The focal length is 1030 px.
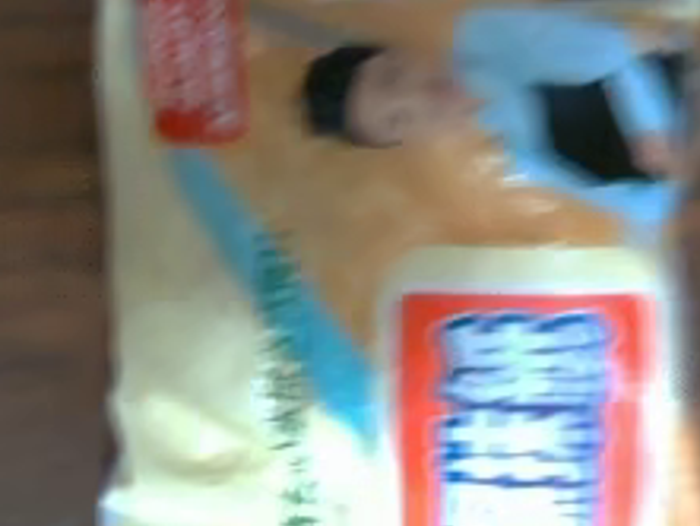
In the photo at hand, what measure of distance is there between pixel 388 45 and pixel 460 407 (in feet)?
0.203

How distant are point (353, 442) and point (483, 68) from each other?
0.221 ft

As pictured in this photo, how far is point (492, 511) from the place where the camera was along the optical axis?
0.569 ft

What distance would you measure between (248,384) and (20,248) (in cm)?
6.9

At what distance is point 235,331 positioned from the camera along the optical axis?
0.179m

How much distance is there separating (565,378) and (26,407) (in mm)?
112

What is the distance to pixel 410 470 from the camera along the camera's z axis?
0.574 feet

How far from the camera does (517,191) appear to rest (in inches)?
6.72

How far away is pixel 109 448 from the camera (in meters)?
0.215

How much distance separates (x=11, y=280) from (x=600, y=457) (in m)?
0.125

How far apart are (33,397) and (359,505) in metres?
0.078

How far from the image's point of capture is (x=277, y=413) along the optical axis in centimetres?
17.9

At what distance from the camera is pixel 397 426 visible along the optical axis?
6.87 inches

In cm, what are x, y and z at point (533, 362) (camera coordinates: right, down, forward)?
(3.0, 1.7, 17.1)

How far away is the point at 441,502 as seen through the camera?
0.175 meters

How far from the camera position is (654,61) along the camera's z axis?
0.186 meters

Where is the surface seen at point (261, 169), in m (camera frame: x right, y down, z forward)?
(-0.015, -0.016, 0.174)

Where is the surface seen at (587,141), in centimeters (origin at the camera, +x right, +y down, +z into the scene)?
(4.0, -2.1, 17.5)
